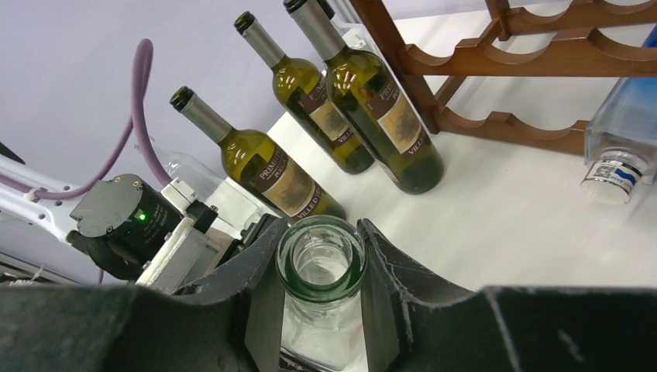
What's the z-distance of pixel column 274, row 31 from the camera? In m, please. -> Roughly 0.882 m
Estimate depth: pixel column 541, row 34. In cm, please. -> Roughly 50.5 cm
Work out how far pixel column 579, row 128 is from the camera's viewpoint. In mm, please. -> Roughly 338 mm
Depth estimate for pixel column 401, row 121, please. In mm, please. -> Roughly 384 mm
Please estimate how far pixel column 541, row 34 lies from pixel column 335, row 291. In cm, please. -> Roughly 57.2 cm
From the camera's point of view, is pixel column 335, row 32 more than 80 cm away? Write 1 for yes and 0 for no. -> 0
